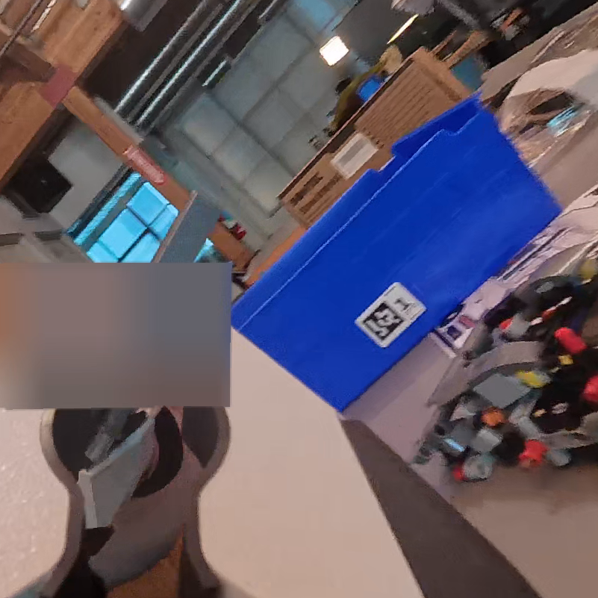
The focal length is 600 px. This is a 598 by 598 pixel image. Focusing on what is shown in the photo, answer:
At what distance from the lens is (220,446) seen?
8.8 cm

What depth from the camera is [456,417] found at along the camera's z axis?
11.15 inches

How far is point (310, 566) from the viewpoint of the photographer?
2.82 inches

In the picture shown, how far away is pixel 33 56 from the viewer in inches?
179.36

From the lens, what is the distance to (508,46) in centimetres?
182.7

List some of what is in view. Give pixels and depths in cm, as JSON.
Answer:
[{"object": "blue bin", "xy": [405, 263], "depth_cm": 47.0}]
